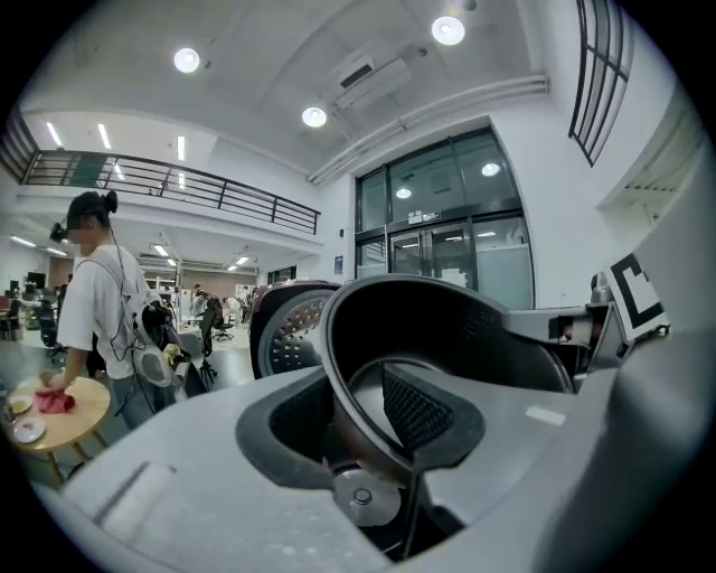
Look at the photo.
So how far away from us is pixel x=226, y=213 in this picture in m? Number only.
2.71
Which sits in front relative to the camera, pixel x=480, y=307 or pixel x=370, y=138?
pixel x=480, y=307
Say the depth of pixel x=324, y=139. (in m) Number only.
3.37
What is the depth value of pixel x=224, y=168 in m? Number only.
2.76
Pixel x=323, y=197 — depth in m? Number only.
4.69
What's the depth to pixel x=404, y=141 in m? Number only.
2.93
